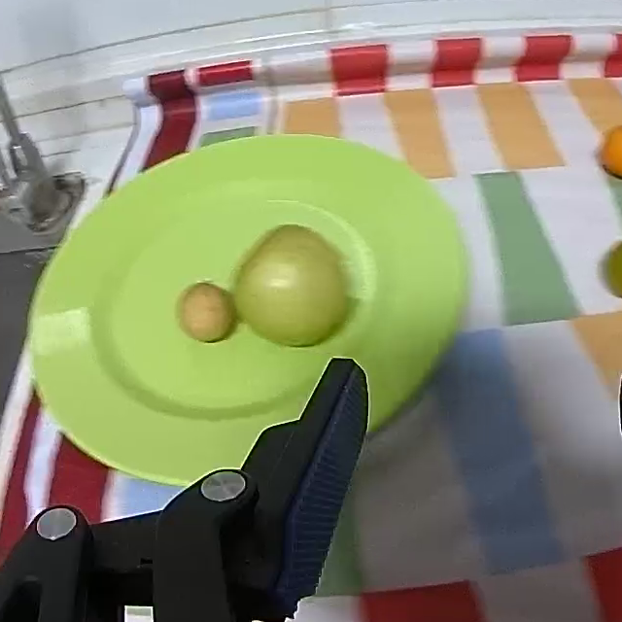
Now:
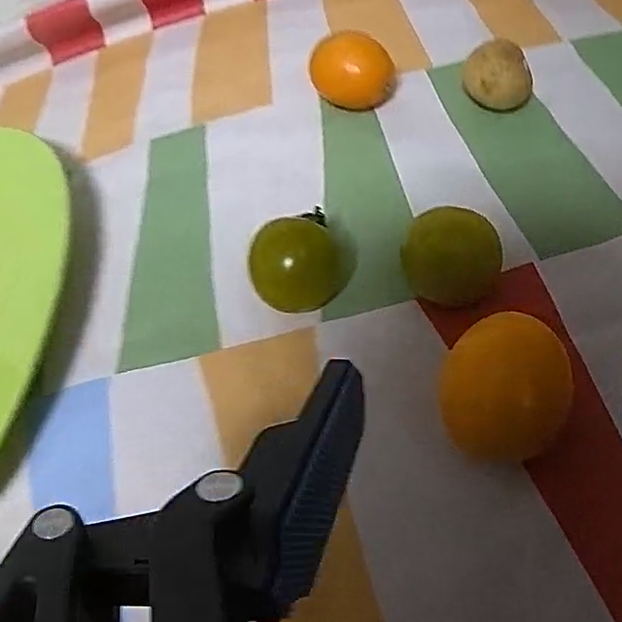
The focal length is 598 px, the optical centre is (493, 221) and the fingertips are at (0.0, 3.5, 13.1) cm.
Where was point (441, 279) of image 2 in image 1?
out of view
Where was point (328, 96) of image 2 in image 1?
[611, 167]
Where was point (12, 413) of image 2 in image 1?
[450, 342]
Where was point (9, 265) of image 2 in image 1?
[401, 241]
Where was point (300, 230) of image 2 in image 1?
out of view
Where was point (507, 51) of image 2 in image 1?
out of view
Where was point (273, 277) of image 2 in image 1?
out of view
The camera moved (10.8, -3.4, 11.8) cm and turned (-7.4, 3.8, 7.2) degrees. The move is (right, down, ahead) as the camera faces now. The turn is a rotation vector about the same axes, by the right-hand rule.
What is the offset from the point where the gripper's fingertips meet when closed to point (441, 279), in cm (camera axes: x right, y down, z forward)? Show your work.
In image 1: out of view, so can't triangulate
Depth by eye ≈ 16.3 cm
Right of the camera = (x − centre x) × depth / focal length = (441 − 493) × 16.3 / 598 = -1.4 cm
Down from the camera = (y − centre y) × depth / focal length = (279 − 221) × 16.3 / 598 = 1.6 cm
From the fingertips = (right, down, depth) − fingertips = (-1.4, 1.6, 16.3) − (0.0, 3.5, 13.1) = (-1.4, -1.9, 3.2) cm
Between the fingers? no
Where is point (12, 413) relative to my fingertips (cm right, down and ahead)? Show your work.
In image 1: (450, 342)
Lens distortion: too large to triangulate
Depth by eye ≈ 12.3 cm
Right of the camera ≈ -13.8 cm
Down from the camera ≈ 5.5 cm
From the fingertips = (right, down, depth) − fingertips = (-13.8, 5.5, 12.3) − (0.0, 3.5, 13.1) = (-13.8, 2.0, -0.8) cm
Between the fingers? no
